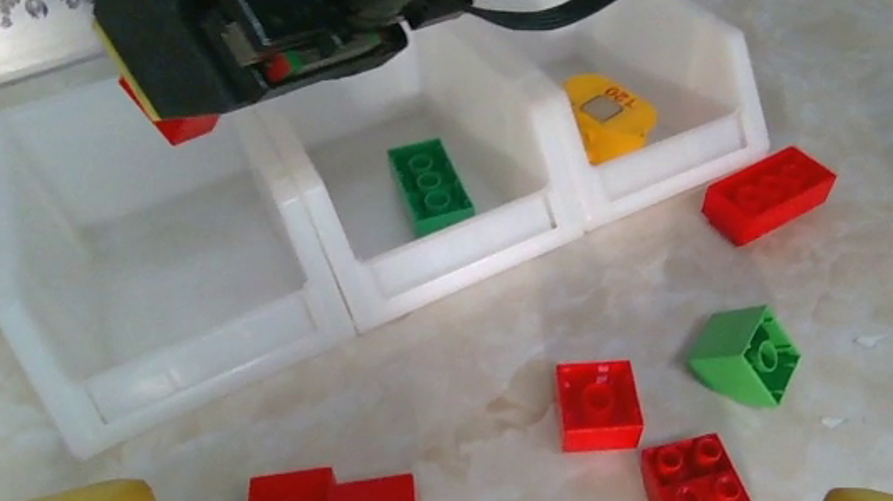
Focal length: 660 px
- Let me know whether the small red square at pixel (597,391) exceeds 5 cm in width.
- no
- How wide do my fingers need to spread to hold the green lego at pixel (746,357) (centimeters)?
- 4.2 cm
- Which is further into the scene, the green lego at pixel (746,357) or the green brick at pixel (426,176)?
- the green brick
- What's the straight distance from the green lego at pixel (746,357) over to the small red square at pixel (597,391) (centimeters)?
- 6.8 cm
